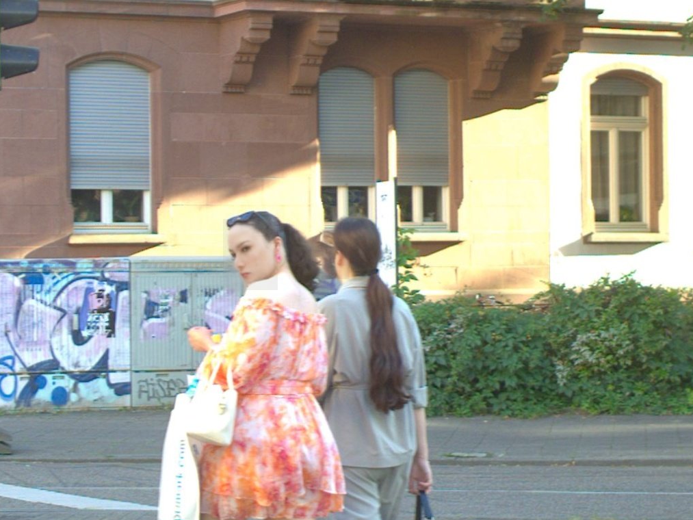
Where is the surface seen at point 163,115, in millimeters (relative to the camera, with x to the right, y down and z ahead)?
(-2350, -1853, 30172)

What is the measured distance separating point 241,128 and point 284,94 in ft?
2.50

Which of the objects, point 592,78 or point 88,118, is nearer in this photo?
point 88,118

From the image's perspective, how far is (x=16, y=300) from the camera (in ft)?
80.6

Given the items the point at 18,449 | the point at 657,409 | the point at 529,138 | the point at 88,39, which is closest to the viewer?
the point at 18,449

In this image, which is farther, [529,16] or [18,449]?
[529,16]

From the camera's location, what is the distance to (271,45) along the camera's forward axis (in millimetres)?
30024

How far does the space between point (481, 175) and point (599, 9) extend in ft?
8.92

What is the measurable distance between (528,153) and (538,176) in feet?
1.17

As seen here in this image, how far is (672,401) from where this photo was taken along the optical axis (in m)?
23.8

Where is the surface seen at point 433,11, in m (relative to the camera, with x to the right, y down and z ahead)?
(1.13, -3.21, 30.60)

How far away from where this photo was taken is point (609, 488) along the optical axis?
1716 cm

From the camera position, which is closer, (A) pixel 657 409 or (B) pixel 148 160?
(A) pixel 657 409

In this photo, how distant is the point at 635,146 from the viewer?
111 feet

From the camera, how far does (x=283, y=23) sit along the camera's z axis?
2976 centimetres

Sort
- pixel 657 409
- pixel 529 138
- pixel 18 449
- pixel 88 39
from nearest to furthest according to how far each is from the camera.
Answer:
pixel 18 449 → pixel 657 409 → pixel 88 39 → pixel 529 138

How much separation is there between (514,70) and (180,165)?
16.3 feet

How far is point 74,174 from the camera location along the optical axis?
29.4 metres

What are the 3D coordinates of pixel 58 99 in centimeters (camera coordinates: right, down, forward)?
(-361, -200, 2932)

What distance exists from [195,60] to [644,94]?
23.6 feet

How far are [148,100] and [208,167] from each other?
3.81 ft

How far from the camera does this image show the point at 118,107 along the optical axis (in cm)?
2989

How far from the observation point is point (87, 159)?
29.5 meters
